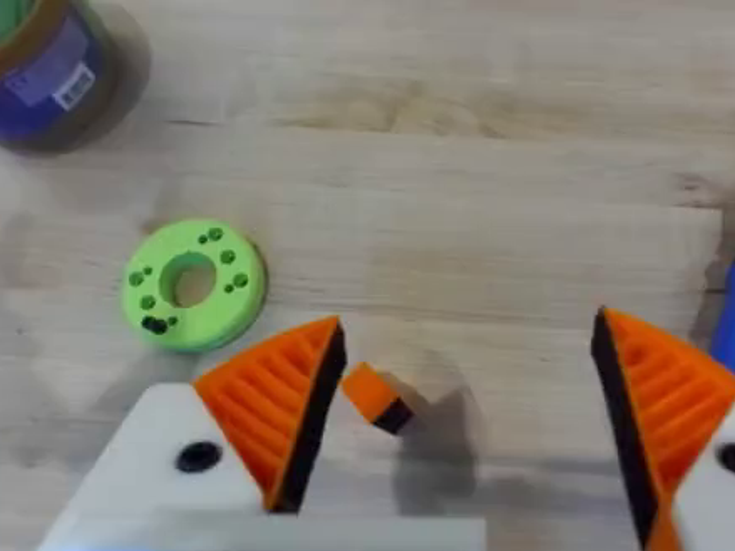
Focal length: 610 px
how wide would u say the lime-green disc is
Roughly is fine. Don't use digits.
eighty-seven millimetres

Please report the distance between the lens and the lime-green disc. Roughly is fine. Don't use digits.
four hundred five millimetres

